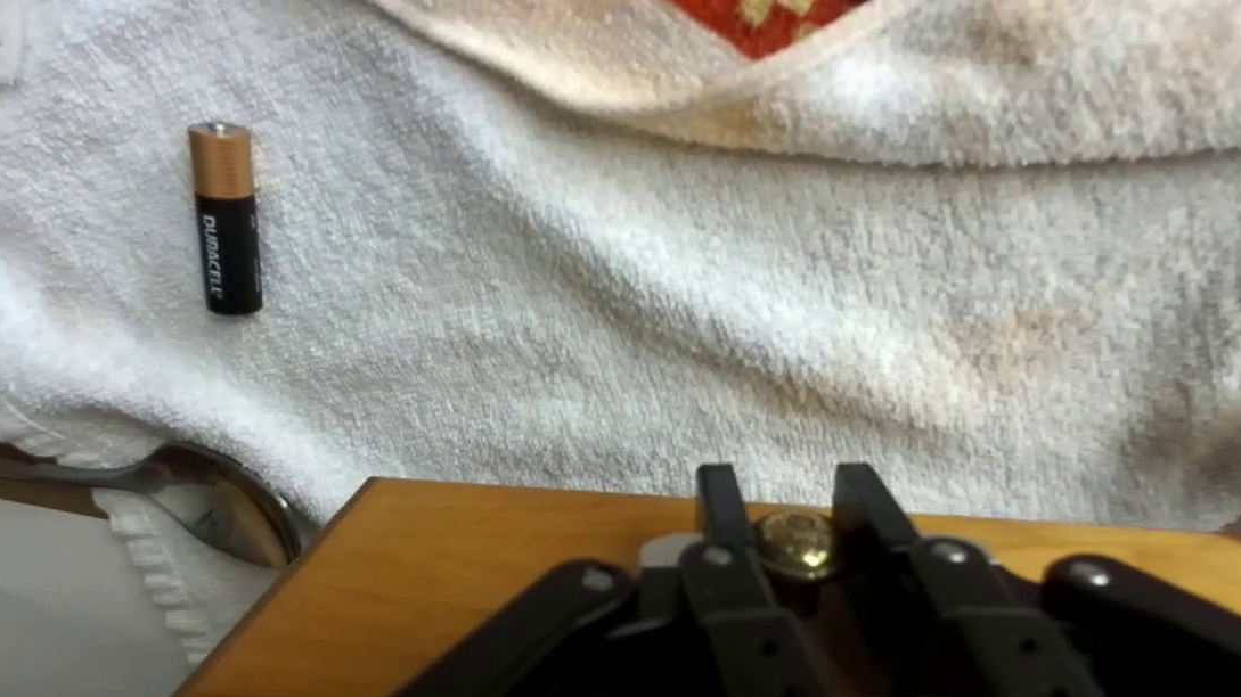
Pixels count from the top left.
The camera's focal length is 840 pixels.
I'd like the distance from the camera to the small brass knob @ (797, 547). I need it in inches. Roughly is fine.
6 inches
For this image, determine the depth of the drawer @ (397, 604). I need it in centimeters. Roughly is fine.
16 centimeters
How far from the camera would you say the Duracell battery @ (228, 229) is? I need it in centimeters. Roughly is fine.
22 centimeters
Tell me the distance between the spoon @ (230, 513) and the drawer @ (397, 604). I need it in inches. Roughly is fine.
5 inches
